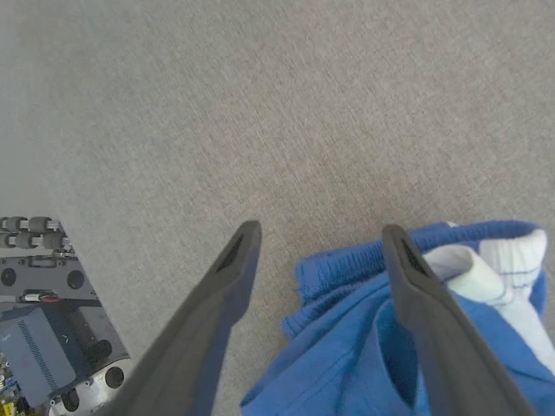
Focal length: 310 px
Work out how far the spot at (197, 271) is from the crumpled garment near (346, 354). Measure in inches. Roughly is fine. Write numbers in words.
Four inches
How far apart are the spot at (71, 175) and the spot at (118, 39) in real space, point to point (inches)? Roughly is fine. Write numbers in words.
Four inches
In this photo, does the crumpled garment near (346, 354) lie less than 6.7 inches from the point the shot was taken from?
Yes
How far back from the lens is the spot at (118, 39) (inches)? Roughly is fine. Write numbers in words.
Eight inches
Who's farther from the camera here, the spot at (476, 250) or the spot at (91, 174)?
The spot at (91, 174)
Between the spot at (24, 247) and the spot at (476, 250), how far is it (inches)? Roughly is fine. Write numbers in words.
Twenty inches
